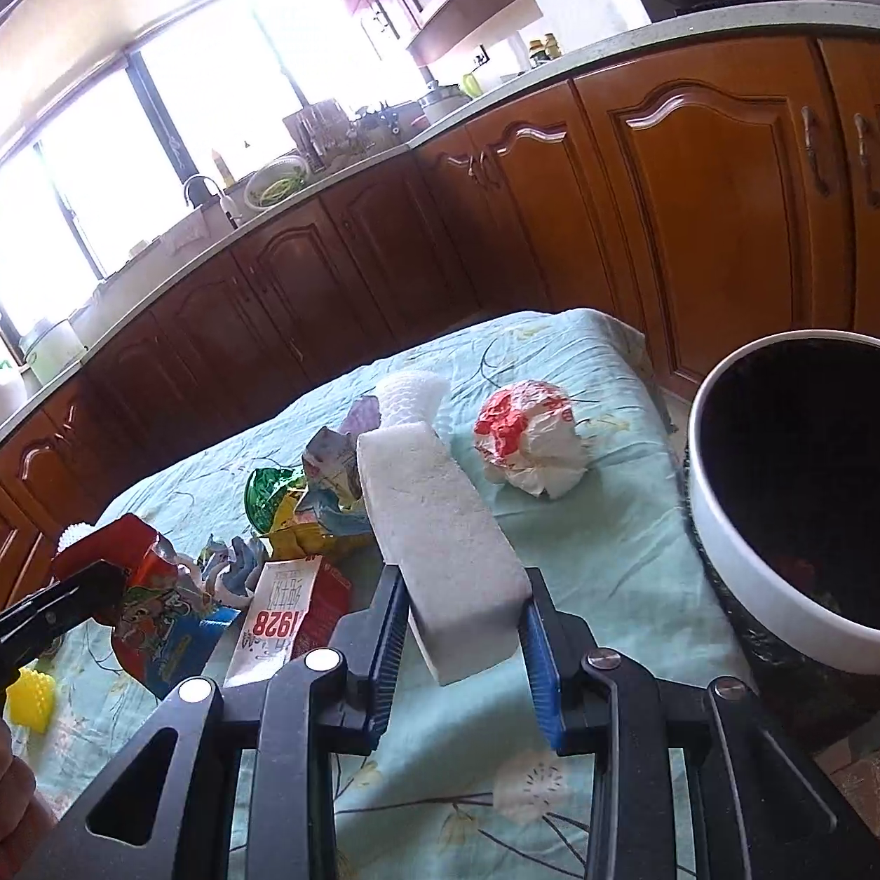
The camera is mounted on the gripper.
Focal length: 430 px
### Tell me how wide the white foam block seen at (462, 572) is. Report lengths in cm.
3.0

